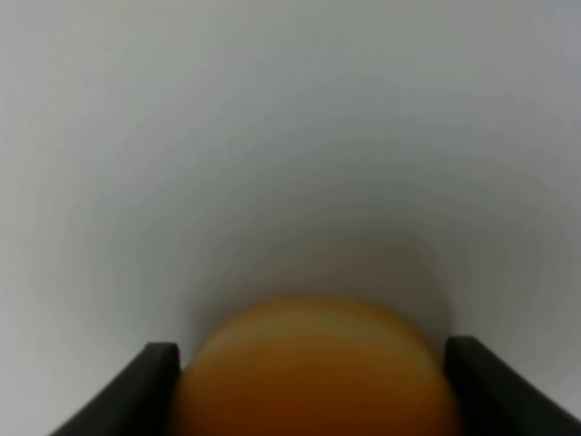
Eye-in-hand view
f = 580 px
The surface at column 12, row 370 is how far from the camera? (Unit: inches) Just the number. 5.5
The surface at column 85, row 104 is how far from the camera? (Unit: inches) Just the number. 4.6
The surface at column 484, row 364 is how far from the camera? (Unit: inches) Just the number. 4.2
